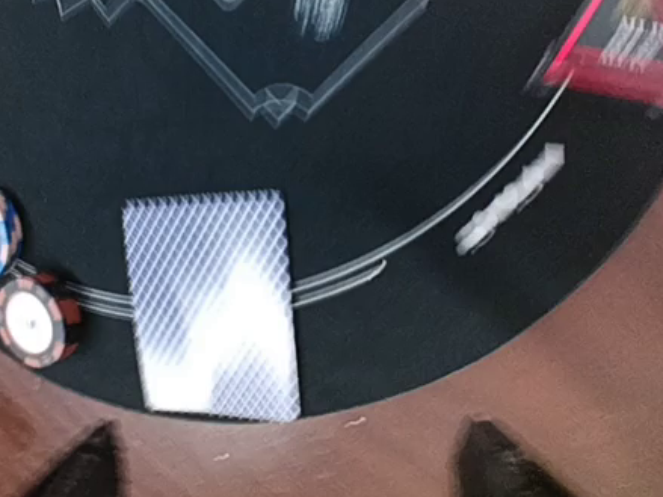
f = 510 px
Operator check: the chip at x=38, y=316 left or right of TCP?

Left, I think.

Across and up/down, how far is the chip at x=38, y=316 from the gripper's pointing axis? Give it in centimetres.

Move the gripper 10.4 cm to the left and 4.1 cm down.

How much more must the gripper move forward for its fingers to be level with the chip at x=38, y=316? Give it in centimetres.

About 9.0 cm along the axis.

